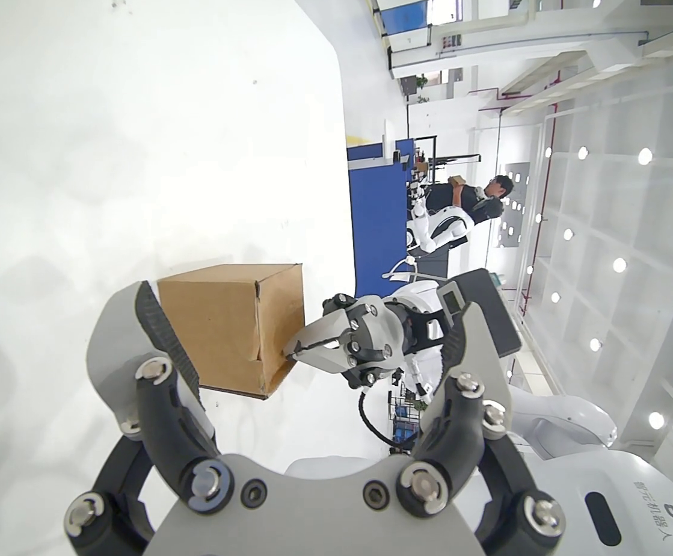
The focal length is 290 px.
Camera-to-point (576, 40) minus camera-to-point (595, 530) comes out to 400 cm.
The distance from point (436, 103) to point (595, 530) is 750 cm.
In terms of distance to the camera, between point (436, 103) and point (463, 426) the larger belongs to point (436, 103).
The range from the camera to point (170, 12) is 20 cm.
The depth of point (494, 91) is 635 cm.
